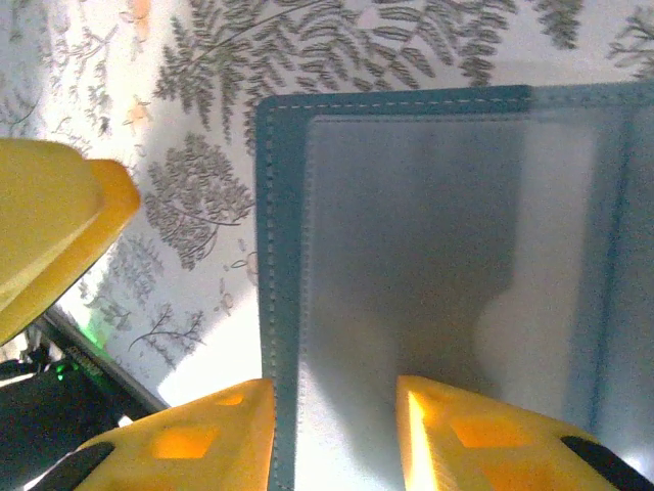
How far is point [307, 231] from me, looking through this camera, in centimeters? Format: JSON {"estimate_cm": 10.0}
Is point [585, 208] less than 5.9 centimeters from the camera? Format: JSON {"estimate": false}
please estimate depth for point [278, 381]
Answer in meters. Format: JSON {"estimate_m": 0.112}
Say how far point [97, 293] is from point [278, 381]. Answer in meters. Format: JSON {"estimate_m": 0.186}
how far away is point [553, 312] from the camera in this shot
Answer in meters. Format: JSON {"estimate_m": 0.083}
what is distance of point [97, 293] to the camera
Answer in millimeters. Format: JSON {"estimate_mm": 245}
